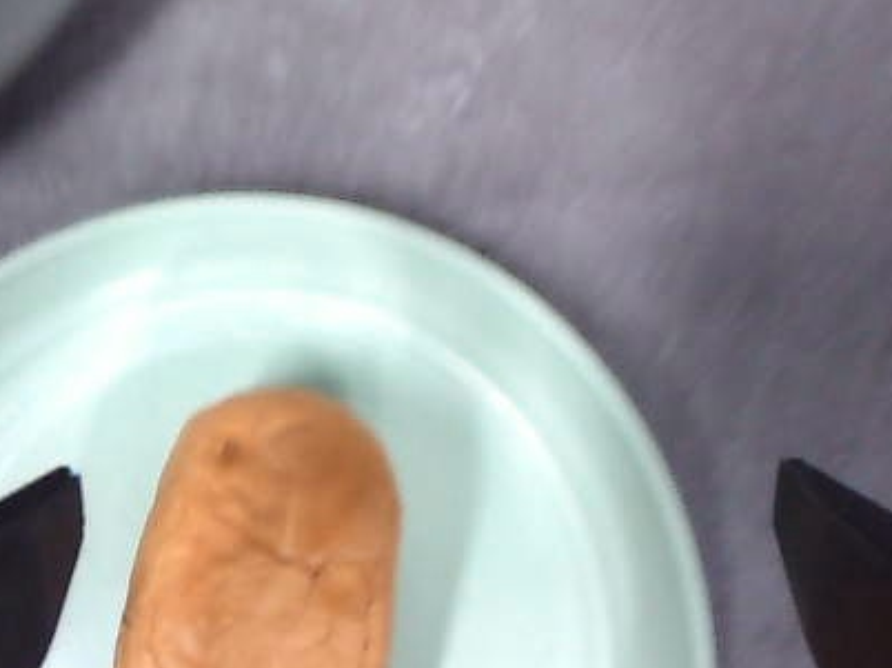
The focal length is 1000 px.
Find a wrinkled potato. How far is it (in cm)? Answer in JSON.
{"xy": [256, 631], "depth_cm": 17.8}
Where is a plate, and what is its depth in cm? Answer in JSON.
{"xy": [551, 658], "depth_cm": 22.6}
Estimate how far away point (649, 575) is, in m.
0.219
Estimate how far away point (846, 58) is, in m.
0.276
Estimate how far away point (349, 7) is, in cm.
27.7
